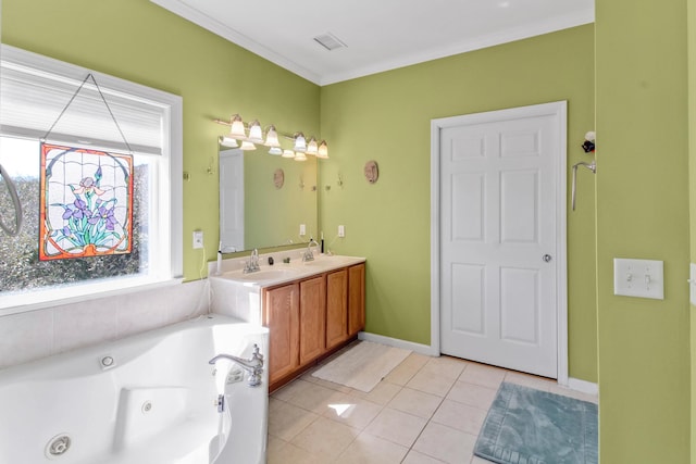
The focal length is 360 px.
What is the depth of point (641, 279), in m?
1.15
